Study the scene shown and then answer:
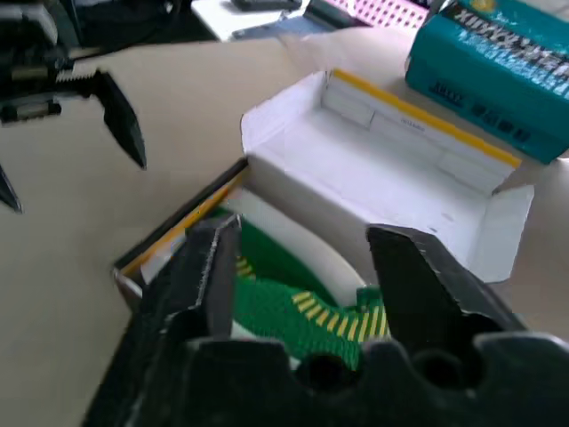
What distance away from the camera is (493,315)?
0.064 m

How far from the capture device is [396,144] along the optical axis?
0.339 meters

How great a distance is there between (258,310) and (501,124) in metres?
0.391

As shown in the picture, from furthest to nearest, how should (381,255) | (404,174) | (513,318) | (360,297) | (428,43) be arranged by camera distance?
(428,43), (404,174), (360,297), (381,255), (513,318)

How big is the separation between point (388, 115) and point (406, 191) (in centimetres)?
8.8

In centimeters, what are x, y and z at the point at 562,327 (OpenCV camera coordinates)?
(19.9, 8.1, 24.5)

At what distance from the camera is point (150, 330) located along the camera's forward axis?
66 millimetres

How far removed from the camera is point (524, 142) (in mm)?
411

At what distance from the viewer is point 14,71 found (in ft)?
0.640

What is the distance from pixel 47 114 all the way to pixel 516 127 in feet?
1.540

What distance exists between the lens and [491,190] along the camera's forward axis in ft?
1.059

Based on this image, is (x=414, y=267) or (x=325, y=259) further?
(x=325, y=259)

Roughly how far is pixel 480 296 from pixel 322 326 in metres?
0.144

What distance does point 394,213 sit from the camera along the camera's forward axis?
26.7 centimetres

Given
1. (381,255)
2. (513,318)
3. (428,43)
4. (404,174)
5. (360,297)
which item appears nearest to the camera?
(513,318)

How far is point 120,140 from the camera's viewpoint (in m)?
0.252

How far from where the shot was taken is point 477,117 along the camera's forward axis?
0.437 metres

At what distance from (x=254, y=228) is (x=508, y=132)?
0.358m

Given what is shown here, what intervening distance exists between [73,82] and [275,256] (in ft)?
0.582

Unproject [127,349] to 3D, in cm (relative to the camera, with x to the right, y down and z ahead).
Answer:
(-2.8, 2.5, 6.5)

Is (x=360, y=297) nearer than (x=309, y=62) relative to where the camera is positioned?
Yes

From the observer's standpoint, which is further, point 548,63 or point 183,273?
point 548,63

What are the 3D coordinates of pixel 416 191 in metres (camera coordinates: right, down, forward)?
(0.114, -0.018, 0.291)
